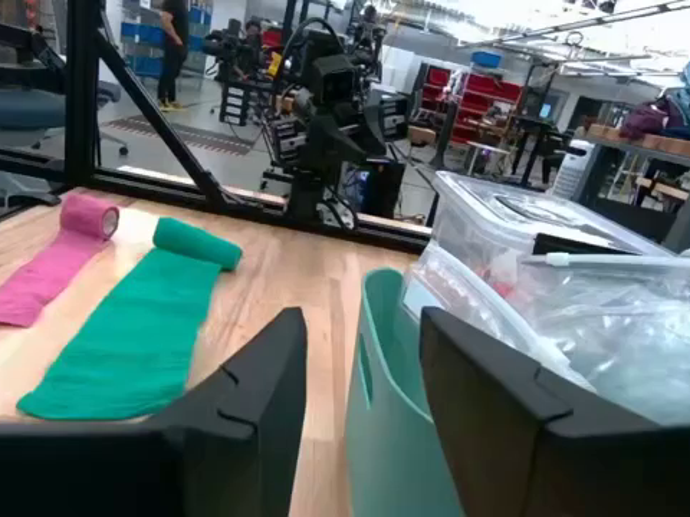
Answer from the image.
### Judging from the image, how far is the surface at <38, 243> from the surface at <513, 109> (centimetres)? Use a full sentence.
Taking depth into account, the surface at <38, 243> and the surface at <513, 109> are 477.6 cm apart.

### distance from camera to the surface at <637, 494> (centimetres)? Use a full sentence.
From where the picture was taken, the surface at <637, 494> is about 4.5 cm away.

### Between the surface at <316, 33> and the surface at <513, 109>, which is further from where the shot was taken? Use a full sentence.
Of the surface at <513, 109> and the surface at <316, 33>, the more remote from the camera is the surface at <513, 109>.

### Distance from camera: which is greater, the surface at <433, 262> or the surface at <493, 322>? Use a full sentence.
Between the surface at <493, 322> and the surface at <433, 262>, the one that lies farther from the camera is the surface at <433, 262>.

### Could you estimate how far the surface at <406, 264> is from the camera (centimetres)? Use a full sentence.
The depth of the surface at <406, 264> is 71.5 cm.

